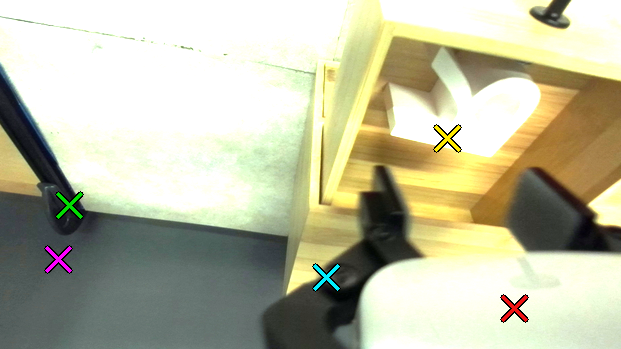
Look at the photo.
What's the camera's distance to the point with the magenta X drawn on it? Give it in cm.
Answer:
50.0 cm
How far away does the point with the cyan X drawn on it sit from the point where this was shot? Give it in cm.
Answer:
10.1 cm
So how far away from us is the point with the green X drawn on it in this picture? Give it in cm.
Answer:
48.4 cm
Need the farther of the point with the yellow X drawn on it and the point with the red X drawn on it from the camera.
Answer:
The point with the yellow X drawn on it
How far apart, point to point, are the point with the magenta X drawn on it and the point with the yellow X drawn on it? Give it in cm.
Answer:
55.4 cm
